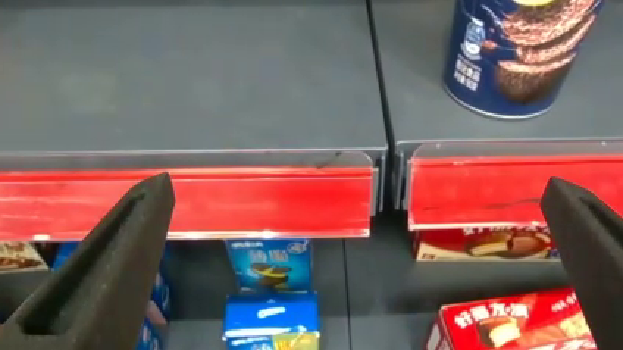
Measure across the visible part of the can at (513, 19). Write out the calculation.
True size ≈ 6.4 cm
Edge pixels: (456, 9), (586, 33)
Apparent size = √((586 − 456)² + (33 − 9)²) = 132 px
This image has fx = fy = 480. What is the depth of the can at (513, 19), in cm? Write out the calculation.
Distance from the camera = focal length × true size / apparent size = 480 × 6.4 / 132 = 23.3 cm
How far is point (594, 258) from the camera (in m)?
0.101
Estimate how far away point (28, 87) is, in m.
0.286
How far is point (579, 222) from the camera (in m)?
0.107
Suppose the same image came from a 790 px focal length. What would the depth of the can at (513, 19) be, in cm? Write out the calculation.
Distance from the camera = focal length × true size / apparent size = 790 × 6.4 / 132 = 38.3 cm
